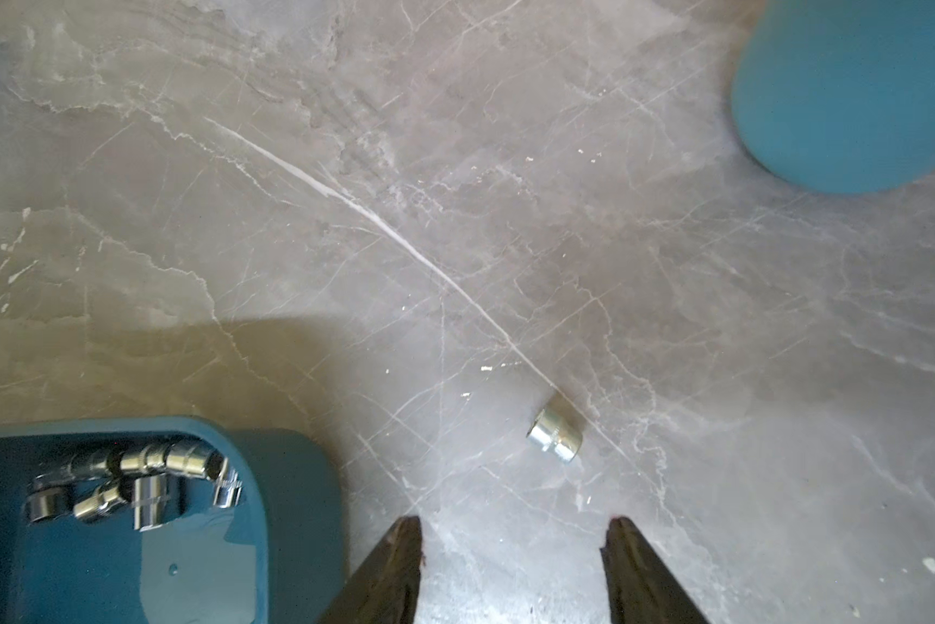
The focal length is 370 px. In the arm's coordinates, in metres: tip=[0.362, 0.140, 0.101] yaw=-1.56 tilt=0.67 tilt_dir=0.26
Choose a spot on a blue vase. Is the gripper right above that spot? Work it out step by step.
Blue vase: at (870, 85)
Spot straight below the gripper: (539, 470)
Error right in the picture ≈ 0.126 m
Error up in the picture ≈ 0.137 m
Picture right, in the arm's axes = (cos(yaw), sin(yaw)) = (cos(-1.56), sin(-1.56)) = (0.011, -1.000)
Picture up, in the arm's axes = (-sin(yaw), cos(yaw)) = (1.000, 0.011)
Move = error right × picture right + error up × picture up = 0.126 × (0.011, -1.000) + 0.137 × (1.000, 0.011) = (0.138, -0.124) m
Goal = tip + move = (0.362, 0.140) + (0.138, -0.124) = (0.500, 0.016) m
Length of the move = √(0.138² + (-0.124)²) = 0.186 m
Lined up (within 0.02 m)? 0.186 ≥ 0.02, so no
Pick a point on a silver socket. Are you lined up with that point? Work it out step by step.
Silver socket: at (551, 433)
Spot straight below the gripper: (539, 470)
Error right in the picture ≈ 0.007 m
Error up in the picture ≈ 0.018 m
Picture right, in the arm's axes = (cos(yaw), sin(yaw)) = (cos(-1.56), sin(-1.56)) = (0.011, -1.000)
Picture up, in the arm's axes = (-sin(yaw), cos(yaw)) = (1.000, 0.011)
Move = error right × picture right + error up × picture up = 0.007 × (0.011, -1.000) + 0.018 × (1.000, 0.011) = (0.018, -0.007) m
Goal = tip + move = (0.362, 0.140) + (0.018, -0.007) = (0.380, 0.133) m
Length of the move = √(0.018² + (-0.007)²) = 0.019 m
Lined up (within 0.02 m)? 0.019 < 0.02, so yes
